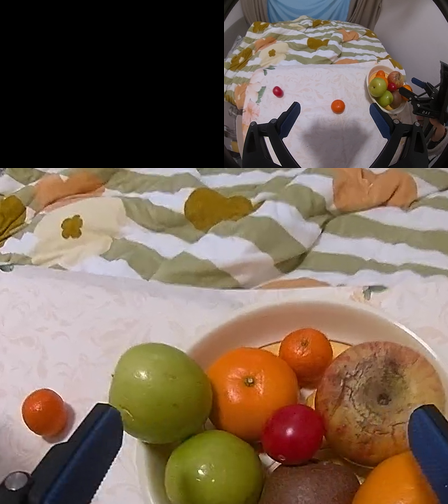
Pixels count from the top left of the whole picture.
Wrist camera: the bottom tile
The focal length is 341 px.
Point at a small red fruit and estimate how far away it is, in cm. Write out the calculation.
Position in the image: (294, 432)
Opposite edges: (272, 459), (314, 410)
Size in pixels = sqrt((314 - 272)^2 + (459 - 410)^2) = 65 px
Real size ≈ 3.2 cm
Distance from the camera = focal length * real size / size in pixels = 341 * 3.2 / 65 = 16.8 cm
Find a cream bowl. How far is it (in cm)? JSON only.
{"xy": [318, 312], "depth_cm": 24.1}
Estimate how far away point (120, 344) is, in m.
0.27
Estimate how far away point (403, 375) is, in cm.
15.9
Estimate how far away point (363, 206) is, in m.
0.70
